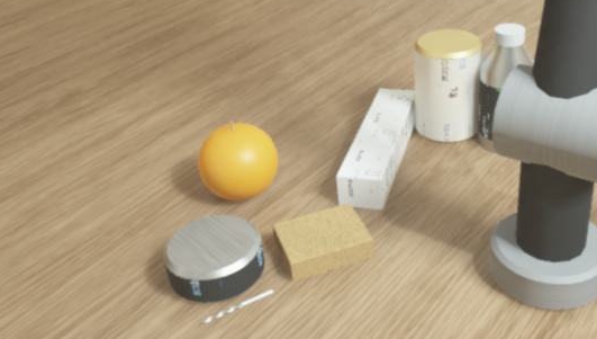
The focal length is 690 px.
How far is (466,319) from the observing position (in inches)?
21.76

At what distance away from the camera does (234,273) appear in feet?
1.92

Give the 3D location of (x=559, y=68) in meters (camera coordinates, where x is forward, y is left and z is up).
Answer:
(0.469, -0.181, 0.070)

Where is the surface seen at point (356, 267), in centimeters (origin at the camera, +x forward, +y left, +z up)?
(61.8, -5.2, -8.7)

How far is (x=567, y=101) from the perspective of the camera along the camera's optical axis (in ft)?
1.54

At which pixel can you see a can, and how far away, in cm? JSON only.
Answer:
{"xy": [214, 259], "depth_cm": 59.4}

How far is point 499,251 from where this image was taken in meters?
0.56

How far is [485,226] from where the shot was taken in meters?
0.64

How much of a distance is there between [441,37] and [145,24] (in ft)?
2.00

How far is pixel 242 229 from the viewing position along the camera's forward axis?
625 millimetres

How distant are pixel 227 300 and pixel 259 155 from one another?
15.2 centimetres

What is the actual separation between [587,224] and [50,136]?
2.104 feet

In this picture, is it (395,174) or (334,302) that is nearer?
(334,302)

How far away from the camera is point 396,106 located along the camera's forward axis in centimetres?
77.9

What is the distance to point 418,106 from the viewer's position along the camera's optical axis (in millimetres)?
768

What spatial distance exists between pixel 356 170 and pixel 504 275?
0.602ft
